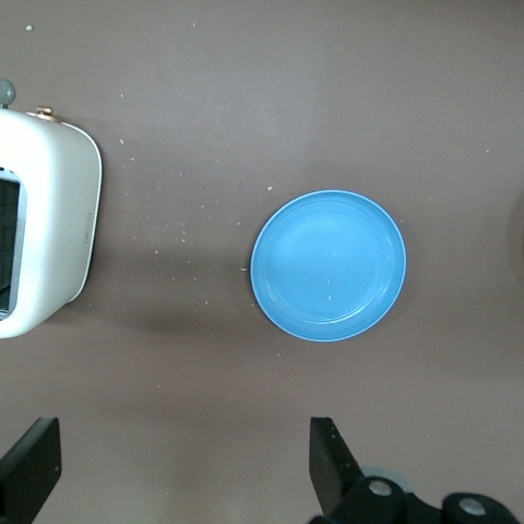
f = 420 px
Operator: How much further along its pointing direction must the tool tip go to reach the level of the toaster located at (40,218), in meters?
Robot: 0.237 m
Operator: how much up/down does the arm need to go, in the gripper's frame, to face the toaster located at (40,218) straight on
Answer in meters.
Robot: 0.086 m up
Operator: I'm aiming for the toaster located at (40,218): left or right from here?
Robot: Left
